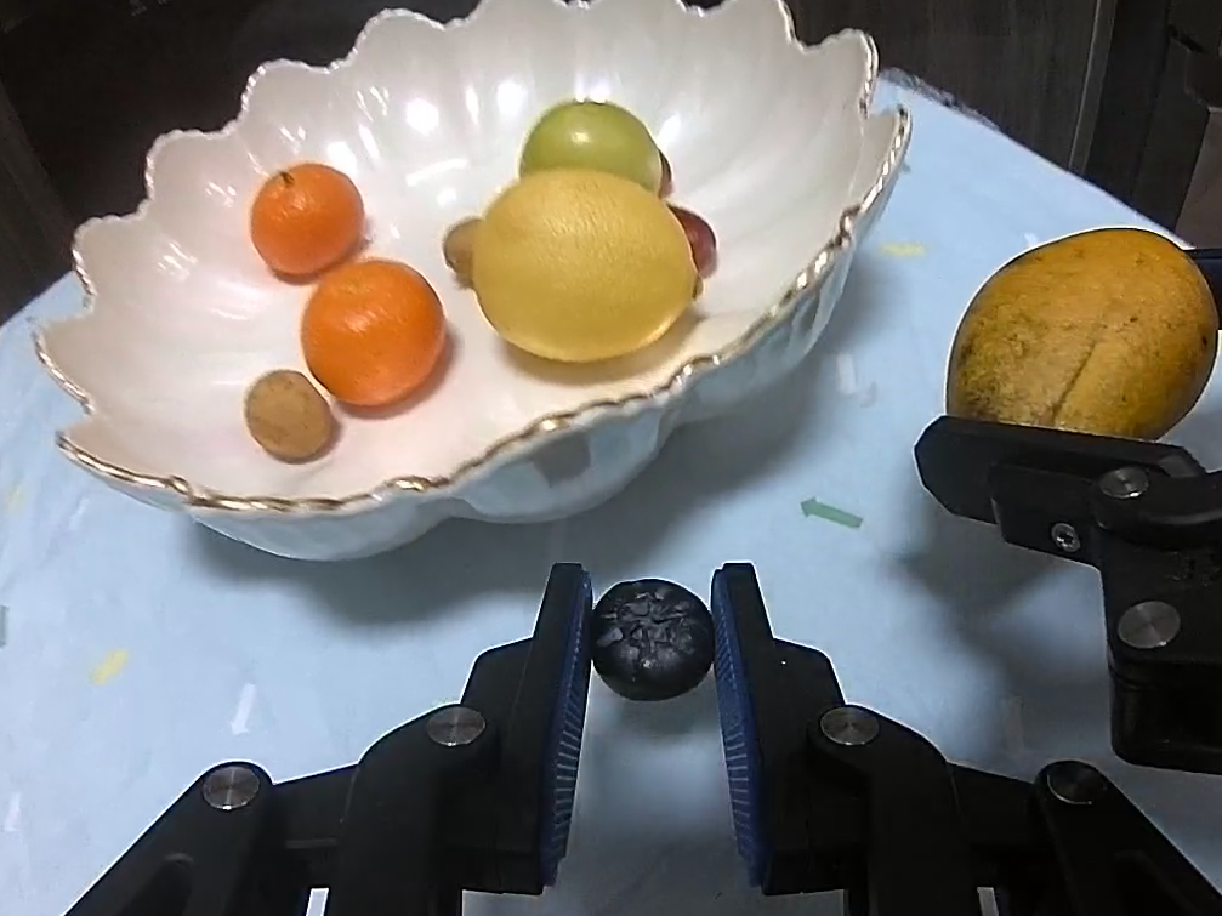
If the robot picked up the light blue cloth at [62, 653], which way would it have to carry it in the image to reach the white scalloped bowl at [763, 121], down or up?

up

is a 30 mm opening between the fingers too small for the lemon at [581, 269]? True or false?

true

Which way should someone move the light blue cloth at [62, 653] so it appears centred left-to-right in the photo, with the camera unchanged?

right

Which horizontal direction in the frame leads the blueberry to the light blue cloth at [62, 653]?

left

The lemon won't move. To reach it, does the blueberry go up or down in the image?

up

